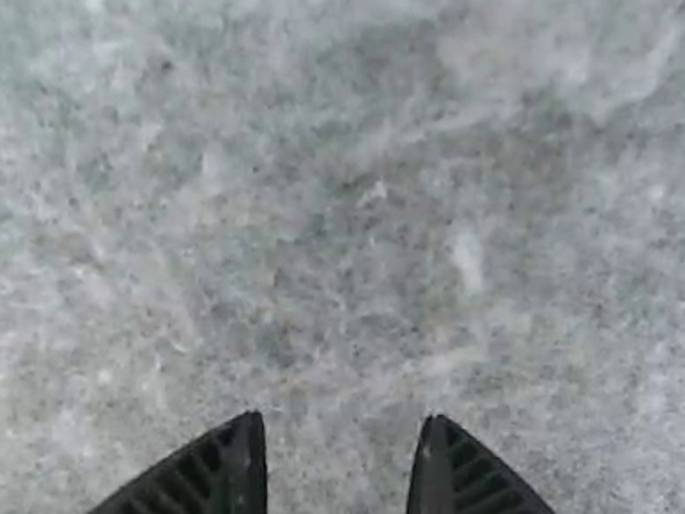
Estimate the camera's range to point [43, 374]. 0.131 m.
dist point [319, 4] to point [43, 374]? 0.075 m.
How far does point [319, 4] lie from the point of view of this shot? 0.126 m.
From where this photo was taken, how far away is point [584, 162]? 0.131 m.
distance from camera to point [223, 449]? 0.113 m.
